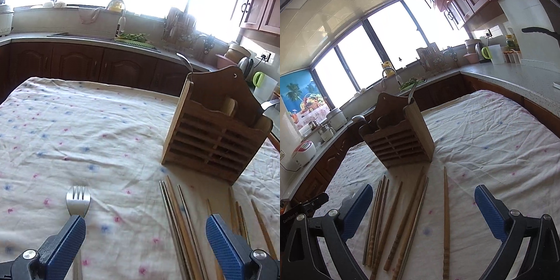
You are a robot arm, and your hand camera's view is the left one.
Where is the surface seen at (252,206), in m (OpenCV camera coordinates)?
(0.199, 0.111, 0.277)

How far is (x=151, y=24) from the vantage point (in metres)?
1.49

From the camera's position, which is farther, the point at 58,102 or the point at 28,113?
the point at 58,102

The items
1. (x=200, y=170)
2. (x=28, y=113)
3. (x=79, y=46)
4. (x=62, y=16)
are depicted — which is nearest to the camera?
(x=200, y=170)

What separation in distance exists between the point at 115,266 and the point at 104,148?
0.19m

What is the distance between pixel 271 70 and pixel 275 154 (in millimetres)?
1189

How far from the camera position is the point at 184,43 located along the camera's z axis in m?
1.45

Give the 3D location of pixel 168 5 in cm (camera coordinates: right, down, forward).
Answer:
(26.0, -133.4, 151.9)

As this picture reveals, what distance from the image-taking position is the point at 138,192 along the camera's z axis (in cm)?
24.7

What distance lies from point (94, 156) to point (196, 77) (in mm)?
202

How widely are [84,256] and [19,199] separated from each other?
0.348ft

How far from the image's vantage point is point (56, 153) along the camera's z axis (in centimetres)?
26.8

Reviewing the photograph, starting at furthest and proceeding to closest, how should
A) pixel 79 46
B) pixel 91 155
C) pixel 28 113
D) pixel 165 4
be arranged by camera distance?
pixel 165 4 → pixel 79 46 → pixel 28 113 → pixel 91 155

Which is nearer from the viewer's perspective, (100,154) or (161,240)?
(161,240)

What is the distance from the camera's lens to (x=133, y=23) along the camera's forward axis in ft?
4.84

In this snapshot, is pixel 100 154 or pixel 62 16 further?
pixel 62 16

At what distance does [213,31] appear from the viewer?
5.468ft

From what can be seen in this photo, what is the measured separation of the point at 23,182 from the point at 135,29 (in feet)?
5.47

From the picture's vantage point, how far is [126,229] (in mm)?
195

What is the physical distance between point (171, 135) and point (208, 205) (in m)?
0.12

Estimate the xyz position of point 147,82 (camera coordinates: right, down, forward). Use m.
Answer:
(0.049, -0.394, 1.279)

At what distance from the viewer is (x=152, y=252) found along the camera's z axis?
0.18 m

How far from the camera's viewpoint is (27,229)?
0.526 feet
